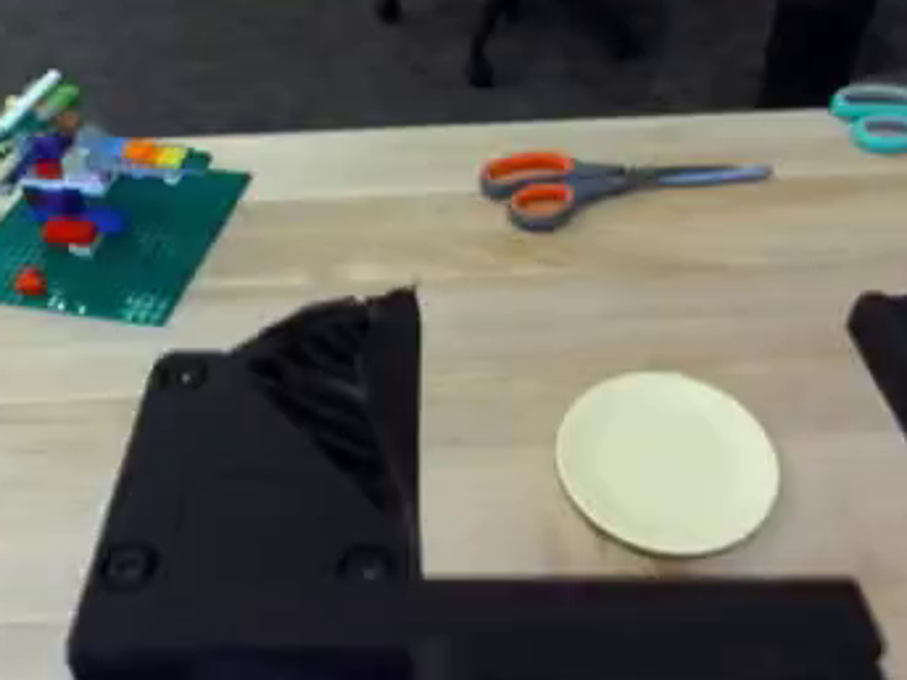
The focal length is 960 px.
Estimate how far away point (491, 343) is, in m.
0.587
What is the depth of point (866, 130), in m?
0.724
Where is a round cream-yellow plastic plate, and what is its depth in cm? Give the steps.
Position in the image: (665, 446)
Endpoints: (568, 414), (766, 513)
Size in the image = √((766 − 568)² + (513 − 414)²) = 221 px
Real size ≈ 11.3 cm
Distance from the camera = focal length × real size ÷ size in the image = 960 × 11.3 ÷ 221 = 49.1 cm
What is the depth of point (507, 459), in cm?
52.3
